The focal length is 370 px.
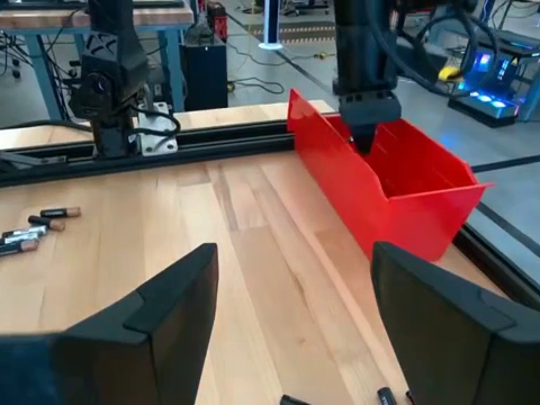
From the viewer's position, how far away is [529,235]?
1.67 m

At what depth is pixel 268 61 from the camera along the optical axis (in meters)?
3.52

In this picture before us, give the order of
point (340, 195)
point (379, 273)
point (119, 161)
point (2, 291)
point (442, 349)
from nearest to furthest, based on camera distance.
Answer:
point (442, 349), point (379, 273), point (2, 291), point (340, 195), point (119, 161)

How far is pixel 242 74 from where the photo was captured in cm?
315.0

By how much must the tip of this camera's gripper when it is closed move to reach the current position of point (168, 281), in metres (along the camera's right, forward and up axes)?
(-0.030, -0.033, 0.001)

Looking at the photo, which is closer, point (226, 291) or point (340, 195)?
point (226, 291)

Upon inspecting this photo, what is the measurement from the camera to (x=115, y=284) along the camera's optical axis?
1.142 feet

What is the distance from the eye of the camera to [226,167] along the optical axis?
1.744 feet

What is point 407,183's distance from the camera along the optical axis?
440mm

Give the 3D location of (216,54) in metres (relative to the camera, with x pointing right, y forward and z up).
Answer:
(-0.309, 2.078, 0.851)

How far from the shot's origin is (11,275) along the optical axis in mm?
351

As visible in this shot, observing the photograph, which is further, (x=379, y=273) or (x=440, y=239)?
(x=440, y=239)

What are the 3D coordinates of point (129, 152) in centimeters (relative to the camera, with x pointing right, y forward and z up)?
(-20.0, 51.2, 7.1)

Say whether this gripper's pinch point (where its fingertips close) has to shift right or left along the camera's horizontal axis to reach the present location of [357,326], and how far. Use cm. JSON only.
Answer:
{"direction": "right", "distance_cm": 6.9}

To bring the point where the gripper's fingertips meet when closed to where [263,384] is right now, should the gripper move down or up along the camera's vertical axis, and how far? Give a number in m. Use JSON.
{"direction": "down", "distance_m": 0.121}

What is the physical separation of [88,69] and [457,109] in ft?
9.82

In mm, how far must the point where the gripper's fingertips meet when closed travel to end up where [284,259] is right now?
280

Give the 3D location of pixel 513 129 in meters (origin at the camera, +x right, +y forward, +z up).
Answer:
(1.713, 2.574, 0.511)

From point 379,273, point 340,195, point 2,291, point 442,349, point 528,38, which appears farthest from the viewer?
point 528,38

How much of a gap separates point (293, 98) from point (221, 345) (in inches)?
14.56

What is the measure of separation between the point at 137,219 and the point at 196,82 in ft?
6.04

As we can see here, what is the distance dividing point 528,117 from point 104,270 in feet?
10.46

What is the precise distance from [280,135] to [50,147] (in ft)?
1.12

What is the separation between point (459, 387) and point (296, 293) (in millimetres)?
288

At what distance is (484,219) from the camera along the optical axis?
5.714 ft

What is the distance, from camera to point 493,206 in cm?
183.8
